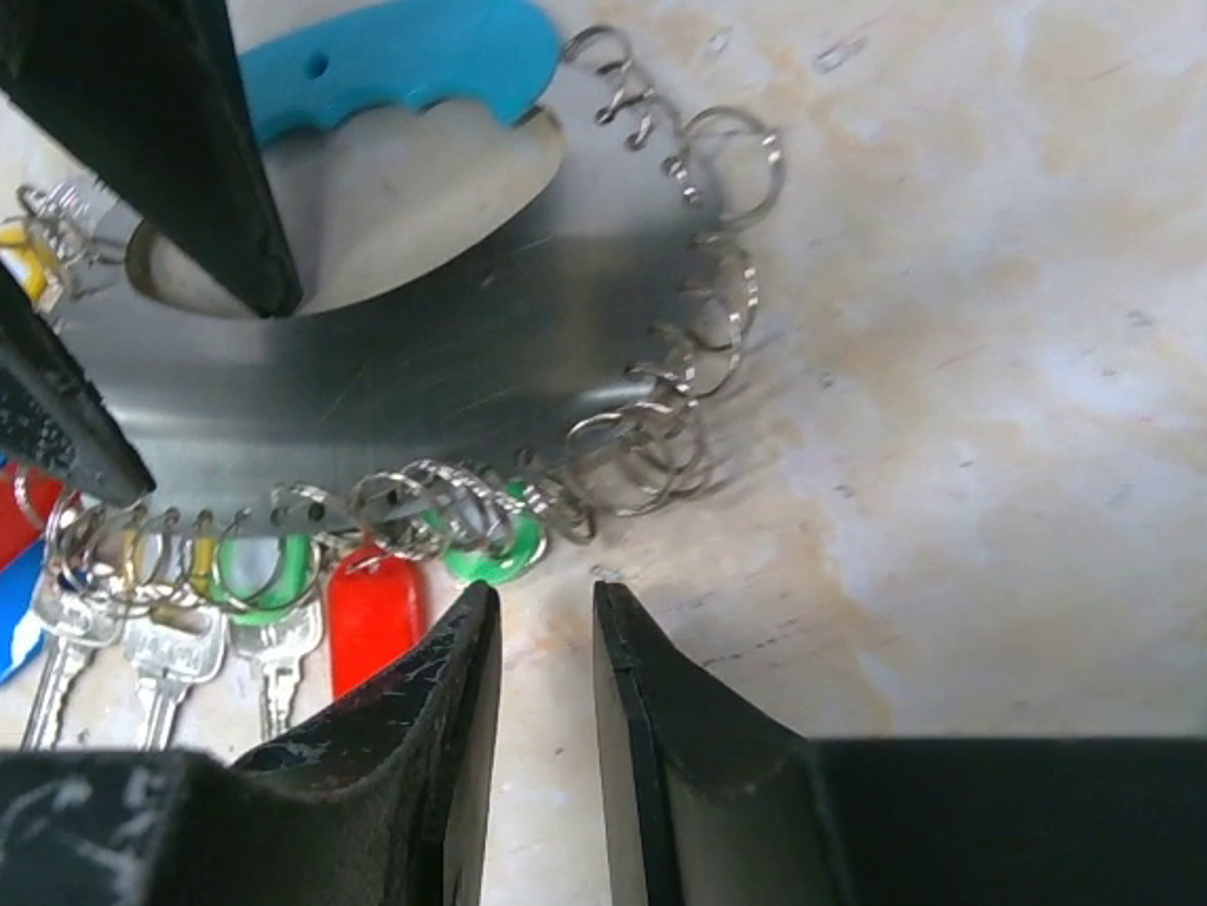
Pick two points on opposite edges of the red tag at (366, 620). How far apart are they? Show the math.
True size ≈ 2.2 cm
Opposite edges: (327, 623), (424, 616)
Apparent size = √((424 − 327)² + (623 − 616)²) = 97 px
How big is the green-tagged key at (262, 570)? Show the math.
True size ≈ 1.9 cm
Opposite edges: (260, 539), (266, 624)
Apparent size = √((266 − 260)² + (624 − 539)²) = 85 px
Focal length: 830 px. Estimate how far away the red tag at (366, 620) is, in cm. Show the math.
Depth = focal length × true size ÷ apparent size = 830 × 2.2 ÷ 97 = 18.8 cm
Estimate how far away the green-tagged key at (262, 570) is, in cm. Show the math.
Depth = focal length × true size ÷ apparent size = 830 × 1.9 ÷ 85 = 18.6 cm
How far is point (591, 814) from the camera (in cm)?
16.4
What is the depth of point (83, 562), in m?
0.199
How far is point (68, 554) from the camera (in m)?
0.199
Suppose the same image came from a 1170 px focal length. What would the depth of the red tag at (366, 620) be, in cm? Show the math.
Depth = focal length × true size ÷ apparent size = 1170 × 2.2 ÷ 97 = 26.5 cm
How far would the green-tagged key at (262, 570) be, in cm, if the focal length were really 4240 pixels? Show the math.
Depth = focal length × true size ÷ apparent size = 4240 × 1.9 ÷ 85 = 94.8 cm
